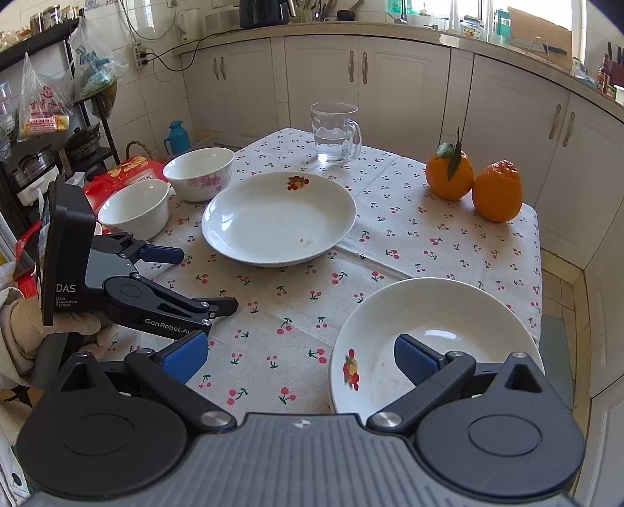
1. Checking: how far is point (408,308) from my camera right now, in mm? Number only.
241
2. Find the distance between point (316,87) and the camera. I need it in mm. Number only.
1136
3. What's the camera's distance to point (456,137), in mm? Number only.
932
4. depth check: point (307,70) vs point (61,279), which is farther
point (307,70)
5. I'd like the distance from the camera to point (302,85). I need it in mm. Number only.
1171
